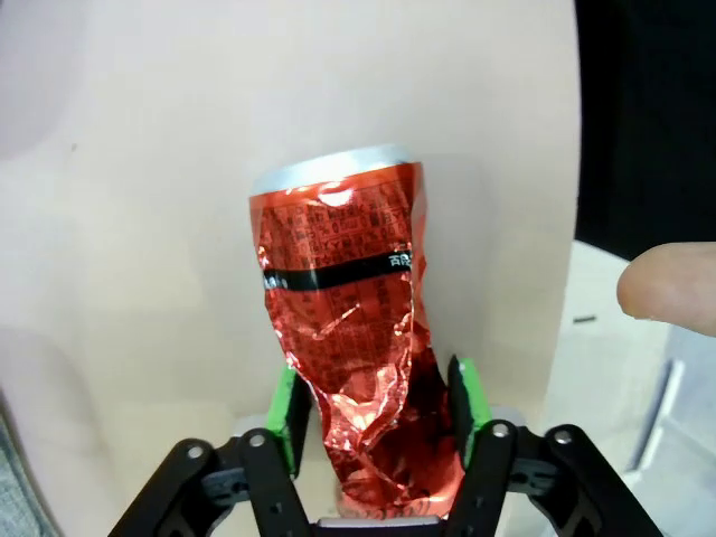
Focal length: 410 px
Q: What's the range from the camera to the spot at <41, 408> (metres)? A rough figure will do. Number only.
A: 0.15
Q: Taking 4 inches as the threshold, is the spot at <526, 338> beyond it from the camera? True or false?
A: True.
